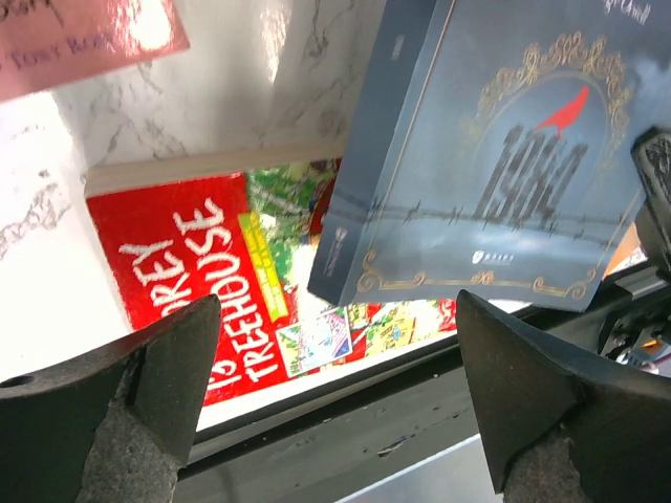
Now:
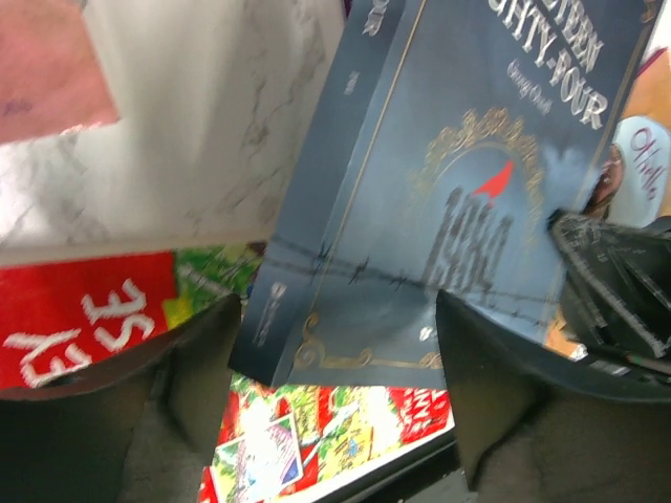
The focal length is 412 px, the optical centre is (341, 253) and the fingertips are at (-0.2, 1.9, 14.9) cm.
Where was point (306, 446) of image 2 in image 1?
[356, 330]
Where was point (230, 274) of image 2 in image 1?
[295, 190]
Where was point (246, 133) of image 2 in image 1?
[307, 44]
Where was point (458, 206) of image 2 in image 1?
[518, 143]
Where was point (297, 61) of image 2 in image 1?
out of view
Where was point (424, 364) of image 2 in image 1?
[475, 280]
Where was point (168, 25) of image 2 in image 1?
out of view
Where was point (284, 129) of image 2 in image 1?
[344, 38]
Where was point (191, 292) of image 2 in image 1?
[261, 207]
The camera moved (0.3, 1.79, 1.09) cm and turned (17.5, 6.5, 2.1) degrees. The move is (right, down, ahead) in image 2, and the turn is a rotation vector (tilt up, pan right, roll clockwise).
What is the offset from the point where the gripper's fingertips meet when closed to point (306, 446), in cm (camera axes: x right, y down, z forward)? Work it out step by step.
Match in image 1: (356, 330)
Lens distortion: small
Without the rotation = (356, 330) rotated by (-17.5, -6.5, -2.1) degrees = (314, 473)
Disparity in y = 473 - 446 = 27 px
Pixels from centre = 473 - 253 = 220 px
Depth = (focal length * move down - pixels from centre * move ahead) / disparity = (412 * 1.79 - 220 * 1.09) / 27 = (737.48 - 239.8) / 27 = 497.68 / 27 = 18.4 cm
Right of the camera = (x - centre x) * depth / focal length = (306 - 341) * 18.4 / 412 = -1.6 cm
Down from the camera = (y - centre y) * depth / focal length = (446 - 253) * 18.4 / 412 = 8.6 cm
Offset = (right, down, depth) - fingertips = (-1.6, 8.6, 18.4) - (-0.2, 1.9, 14.9) = (-1.4, 6.7, 3.5) cm
Would closing now pinch that exact spot? no
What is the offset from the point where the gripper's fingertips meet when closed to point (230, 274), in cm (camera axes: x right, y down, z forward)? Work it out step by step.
Match in image 1: (295, 190)
Lens distortion: small
Without the rotation = (295, 190) rotated by (-17.5, -6.5, -2.1) degrees = (246, 320)
Disparity in y = 320 - 274 = 46 px
Pixels from centre = 320 - 253 = 67 px
Depth = (focal length * move down - pixels from centre * move ahead) / disparity = (412 * 1.79 - 67 * 1.09) / 46 = (737.48 - 73.03) / 46 = 664.45 / 46 = 14.4 cm
Right of the camera = (x - centre x) * depth / focal length = (230 - 341) * 14.4 / 412 = -3.9 cm
Down from the camera = (y - centre y) * depth / focal length = (274 - 253) * 14.4 / 412 = 0.7 cm
Offset = (right, down, depth) - fingertips = (-3.9, 0.7, 14.4) - (-0.2, 1.9, 14.9) = (-3.7, -1.2, -0.5) cm
Would closing now pinch that exact spot? maybe
